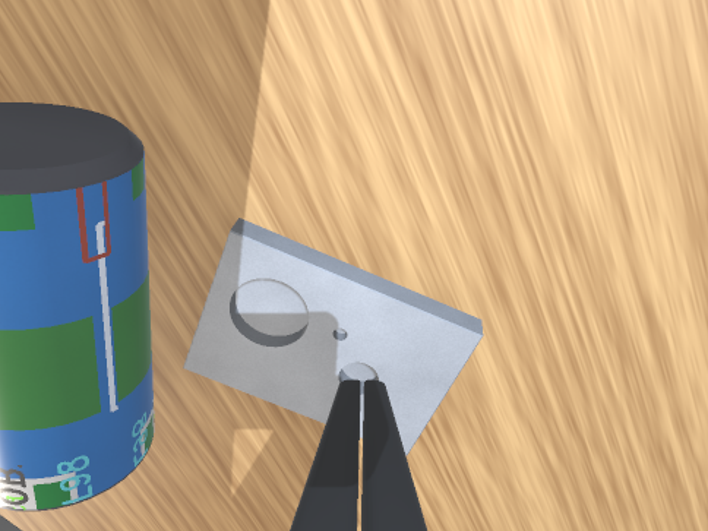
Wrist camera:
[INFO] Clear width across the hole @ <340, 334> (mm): 5mm
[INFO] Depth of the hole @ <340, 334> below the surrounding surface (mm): 4mm
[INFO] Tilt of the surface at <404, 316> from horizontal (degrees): 0 deg
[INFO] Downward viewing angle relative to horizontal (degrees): 61 deg
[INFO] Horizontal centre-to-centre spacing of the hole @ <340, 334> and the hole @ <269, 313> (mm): 27mm
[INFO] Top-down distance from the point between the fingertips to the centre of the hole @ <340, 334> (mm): 36mm
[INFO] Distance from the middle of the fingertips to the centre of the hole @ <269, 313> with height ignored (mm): 49mm
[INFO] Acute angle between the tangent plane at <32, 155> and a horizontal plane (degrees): 90 deg
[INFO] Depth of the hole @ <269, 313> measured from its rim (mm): 7mm
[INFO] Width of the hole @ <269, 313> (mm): 29mm
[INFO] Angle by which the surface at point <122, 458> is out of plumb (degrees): 23 deg
